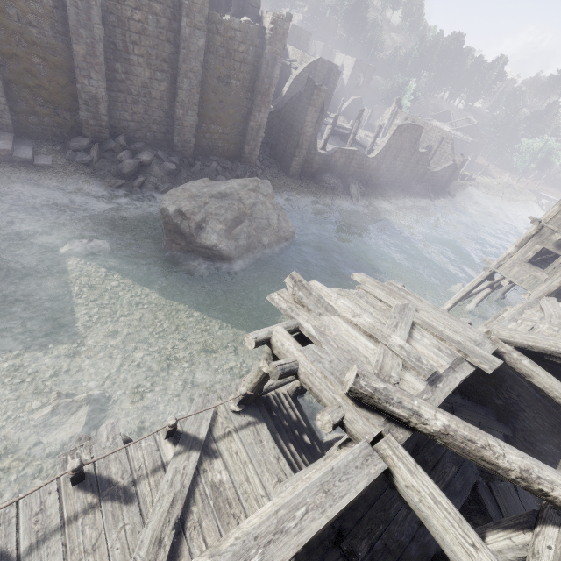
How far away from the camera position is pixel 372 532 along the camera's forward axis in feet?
18.1

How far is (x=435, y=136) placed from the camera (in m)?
41.9

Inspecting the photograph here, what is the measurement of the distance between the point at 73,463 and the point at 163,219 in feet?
33.0

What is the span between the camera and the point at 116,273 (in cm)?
1202

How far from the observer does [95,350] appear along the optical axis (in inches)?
368

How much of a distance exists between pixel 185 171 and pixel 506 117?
91130 millimetres

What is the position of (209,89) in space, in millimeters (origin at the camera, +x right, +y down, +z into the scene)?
(-4501, -12011, 17672)

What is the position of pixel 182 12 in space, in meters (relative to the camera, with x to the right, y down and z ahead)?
(-5.07, -13.89, 14.55)

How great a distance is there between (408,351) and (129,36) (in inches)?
769

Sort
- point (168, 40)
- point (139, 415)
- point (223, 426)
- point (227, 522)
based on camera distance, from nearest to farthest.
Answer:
point (227, 522), point (223, 426), point (139, 415), point (168, 40)

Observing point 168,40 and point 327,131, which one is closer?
point 168,40

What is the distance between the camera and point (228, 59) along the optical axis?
1705 cm

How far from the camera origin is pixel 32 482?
647 cm

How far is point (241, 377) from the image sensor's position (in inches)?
403

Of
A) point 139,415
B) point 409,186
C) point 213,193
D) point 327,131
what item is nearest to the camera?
point 139,415

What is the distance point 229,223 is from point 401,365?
11354mm

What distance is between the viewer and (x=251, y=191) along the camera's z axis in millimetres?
15805

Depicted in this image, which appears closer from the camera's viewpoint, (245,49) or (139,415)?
(139,415)

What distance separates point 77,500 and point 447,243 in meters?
33.3

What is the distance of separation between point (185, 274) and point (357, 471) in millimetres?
11754

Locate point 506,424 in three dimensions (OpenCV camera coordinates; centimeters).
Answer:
(888, 567, 1104)

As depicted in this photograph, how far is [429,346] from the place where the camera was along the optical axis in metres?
5.71

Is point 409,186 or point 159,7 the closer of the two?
point 159,7
